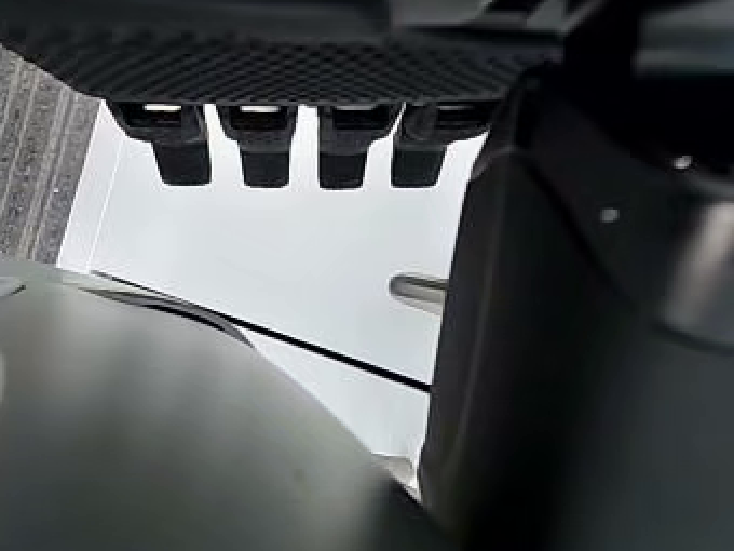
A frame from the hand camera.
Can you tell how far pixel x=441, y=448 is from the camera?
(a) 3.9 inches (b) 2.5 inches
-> b
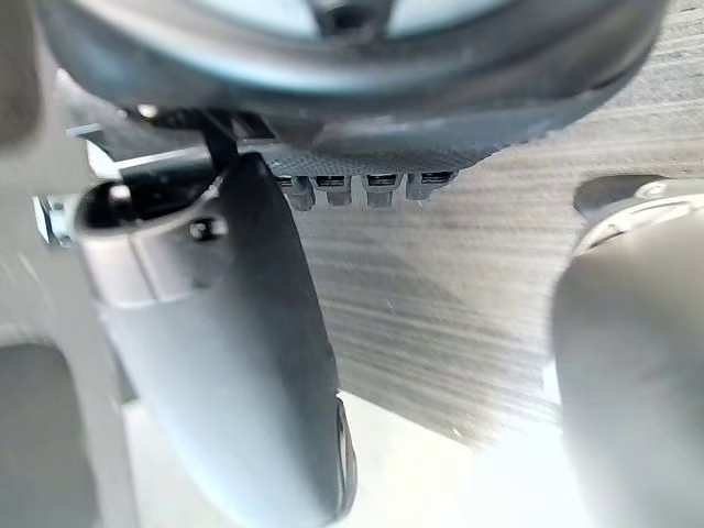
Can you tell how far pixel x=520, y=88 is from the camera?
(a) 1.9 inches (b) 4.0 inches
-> a
